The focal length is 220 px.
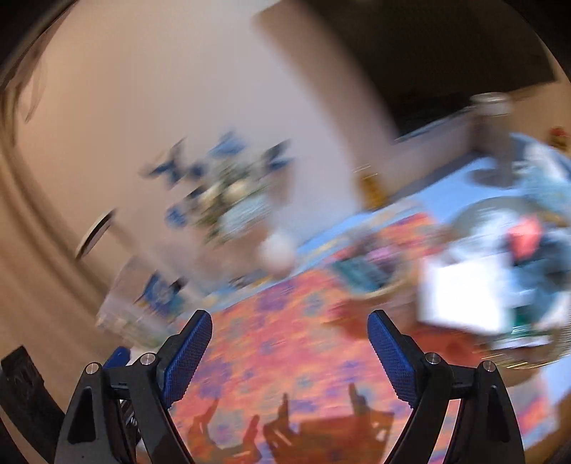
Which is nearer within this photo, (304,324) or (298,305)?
(304,324)

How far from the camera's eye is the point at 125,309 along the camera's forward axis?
50.1 centimetres

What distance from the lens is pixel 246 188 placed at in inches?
16.39

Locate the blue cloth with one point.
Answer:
(550, 264)

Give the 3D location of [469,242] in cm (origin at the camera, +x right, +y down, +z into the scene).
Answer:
(24.0, -1.3, 21.8)

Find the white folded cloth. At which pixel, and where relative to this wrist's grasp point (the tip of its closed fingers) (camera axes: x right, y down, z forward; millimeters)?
(464,296), offset (206, 15, 63)

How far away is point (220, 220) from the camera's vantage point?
1.591ft

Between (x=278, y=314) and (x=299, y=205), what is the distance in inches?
10.81

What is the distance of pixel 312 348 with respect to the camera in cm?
36.6

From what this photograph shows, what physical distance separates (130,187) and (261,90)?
434 mm

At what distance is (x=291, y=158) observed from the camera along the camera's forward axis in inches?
18.70

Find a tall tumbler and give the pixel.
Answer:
(494, 136)

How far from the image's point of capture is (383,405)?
8.86 inches

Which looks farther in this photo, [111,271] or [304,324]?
[111,271]

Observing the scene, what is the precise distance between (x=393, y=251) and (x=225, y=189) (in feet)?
1.128

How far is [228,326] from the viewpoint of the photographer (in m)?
0.547

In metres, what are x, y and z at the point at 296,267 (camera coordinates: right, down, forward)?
(0.019, 0.037, 0.527)

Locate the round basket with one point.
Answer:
[518,361]

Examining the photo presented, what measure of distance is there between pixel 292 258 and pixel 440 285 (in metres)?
0.337

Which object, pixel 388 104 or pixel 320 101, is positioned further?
pixel 320 101

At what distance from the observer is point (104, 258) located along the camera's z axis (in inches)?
24.45
